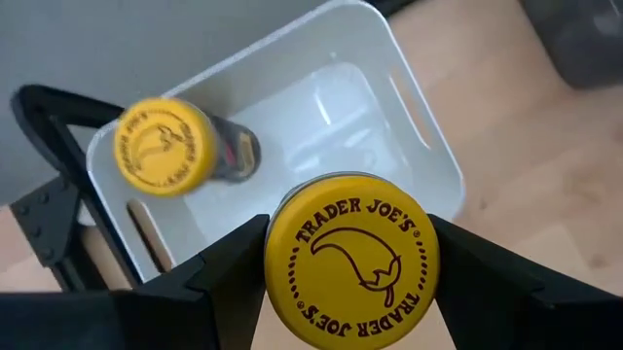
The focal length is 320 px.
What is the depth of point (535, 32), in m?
0.239
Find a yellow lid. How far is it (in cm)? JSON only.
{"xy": [352, 262], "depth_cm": 8.1}
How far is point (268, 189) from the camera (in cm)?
26.0
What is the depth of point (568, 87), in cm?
24.0
